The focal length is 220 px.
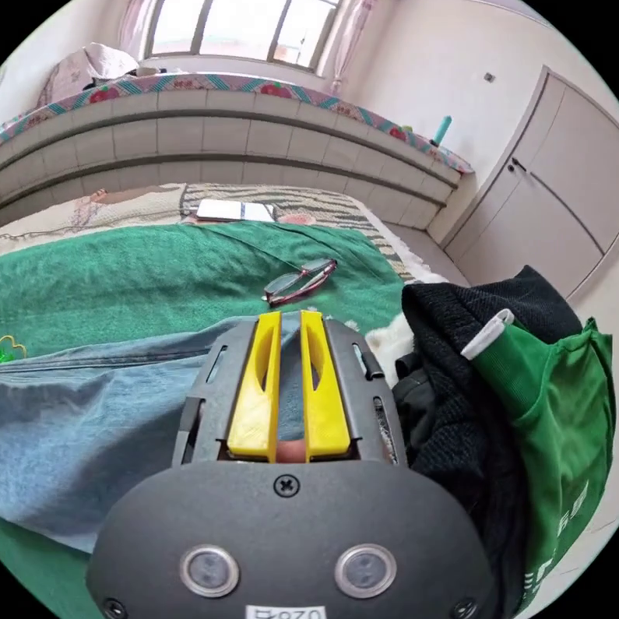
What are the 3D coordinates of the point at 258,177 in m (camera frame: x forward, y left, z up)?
(1.146, 0.289, 0.788)

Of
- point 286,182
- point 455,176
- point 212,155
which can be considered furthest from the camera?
point 455,176

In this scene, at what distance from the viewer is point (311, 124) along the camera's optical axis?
992 millimetres

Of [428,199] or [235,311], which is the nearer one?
[235,311]

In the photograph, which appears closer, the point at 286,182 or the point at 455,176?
the point at 286,182

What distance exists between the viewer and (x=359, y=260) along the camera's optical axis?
495 millimetres

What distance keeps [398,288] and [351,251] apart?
0.457 feet

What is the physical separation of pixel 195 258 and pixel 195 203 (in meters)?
0.23

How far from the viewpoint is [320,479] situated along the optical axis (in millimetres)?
44

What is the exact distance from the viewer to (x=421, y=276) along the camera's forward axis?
557 millimetres

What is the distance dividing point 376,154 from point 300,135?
56.7cm

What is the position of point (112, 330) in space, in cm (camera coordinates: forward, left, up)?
(24.4, 29.4, -2.9)

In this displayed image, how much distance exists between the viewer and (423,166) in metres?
1.45

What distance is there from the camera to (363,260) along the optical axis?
0.50 metres

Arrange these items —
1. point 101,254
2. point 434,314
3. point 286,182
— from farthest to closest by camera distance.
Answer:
point 286,182
point 101,254
point 434,314

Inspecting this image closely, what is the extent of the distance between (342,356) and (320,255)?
1.295 ft

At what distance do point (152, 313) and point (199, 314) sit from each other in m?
0.08

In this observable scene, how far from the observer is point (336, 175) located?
132.1 centimetres

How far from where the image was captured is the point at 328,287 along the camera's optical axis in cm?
43.1

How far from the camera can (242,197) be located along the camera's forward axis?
551 mm

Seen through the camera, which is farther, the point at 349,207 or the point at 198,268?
the point at 349,207

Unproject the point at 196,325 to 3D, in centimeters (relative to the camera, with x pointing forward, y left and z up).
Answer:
(30.4, 17.1, -2.4)

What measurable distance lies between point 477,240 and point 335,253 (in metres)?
2.07
